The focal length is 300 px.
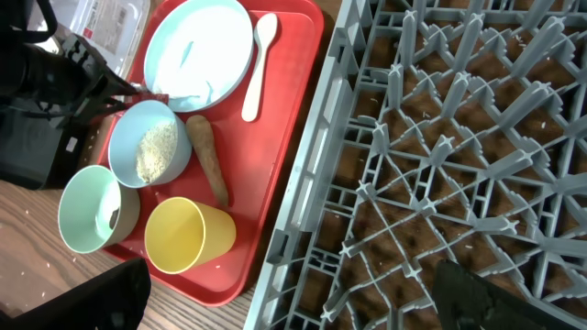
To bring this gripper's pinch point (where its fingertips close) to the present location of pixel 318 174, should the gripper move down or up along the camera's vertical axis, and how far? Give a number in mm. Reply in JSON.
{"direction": "up", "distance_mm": 25}

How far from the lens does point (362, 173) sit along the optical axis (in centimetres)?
33.0

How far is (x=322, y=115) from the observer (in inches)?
10.53

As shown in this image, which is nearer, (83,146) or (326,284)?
(326,284)

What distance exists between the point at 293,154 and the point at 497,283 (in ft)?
0.797

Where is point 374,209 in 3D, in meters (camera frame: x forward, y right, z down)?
(0.316, 0.089, 0.048)

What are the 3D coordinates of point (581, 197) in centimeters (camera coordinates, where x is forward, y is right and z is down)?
(26.0, 25.7, 2.9)

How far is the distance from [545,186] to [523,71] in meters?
0.111

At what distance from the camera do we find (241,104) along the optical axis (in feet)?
1.323

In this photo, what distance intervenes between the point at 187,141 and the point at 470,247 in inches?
13.76

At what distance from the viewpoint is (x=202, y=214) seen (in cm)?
29.7

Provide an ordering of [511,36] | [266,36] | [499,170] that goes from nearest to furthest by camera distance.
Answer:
[499,170], [511,36], [266,36]

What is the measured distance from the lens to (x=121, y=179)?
1.286 ft

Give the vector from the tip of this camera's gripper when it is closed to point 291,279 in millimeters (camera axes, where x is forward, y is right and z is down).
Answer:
(220, 1, 87)

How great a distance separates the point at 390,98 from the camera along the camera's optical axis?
0.303m

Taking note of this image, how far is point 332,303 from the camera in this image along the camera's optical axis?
261mm

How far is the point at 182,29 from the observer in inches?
18.21

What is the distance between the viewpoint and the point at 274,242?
257 millimetres

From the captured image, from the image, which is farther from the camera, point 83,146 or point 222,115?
point 83,146

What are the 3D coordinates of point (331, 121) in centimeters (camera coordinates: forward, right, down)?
(29.2, 4.0, -4.2)

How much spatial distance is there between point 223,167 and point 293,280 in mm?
170

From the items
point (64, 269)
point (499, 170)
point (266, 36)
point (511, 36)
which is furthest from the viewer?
point (64, 269)

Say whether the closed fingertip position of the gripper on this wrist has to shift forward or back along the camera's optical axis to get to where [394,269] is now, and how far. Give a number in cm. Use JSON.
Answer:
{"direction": "forward", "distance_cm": 19.9}

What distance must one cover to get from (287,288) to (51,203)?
449 mm

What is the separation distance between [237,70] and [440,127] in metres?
0.271

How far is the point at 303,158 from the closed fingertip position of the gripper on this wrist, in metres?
0.167

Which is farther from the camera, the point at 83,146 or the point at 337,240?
the point at 83,146
